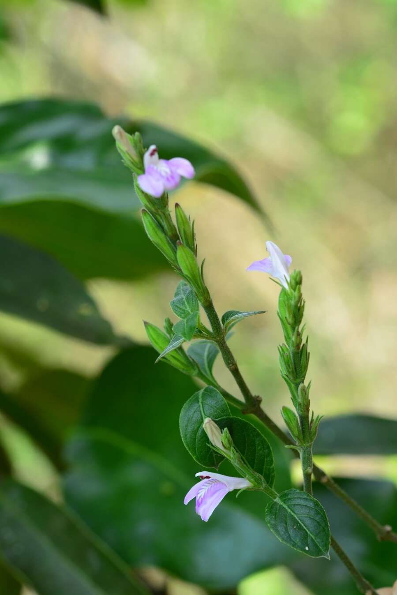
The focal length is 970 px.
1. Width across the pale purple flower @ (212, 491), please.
approximately 0.8 cm
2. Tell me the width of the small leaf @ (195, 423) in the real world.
approximately 1.1 cm
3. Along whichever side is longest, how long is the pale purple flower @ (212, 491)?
approximately 1.4 cm
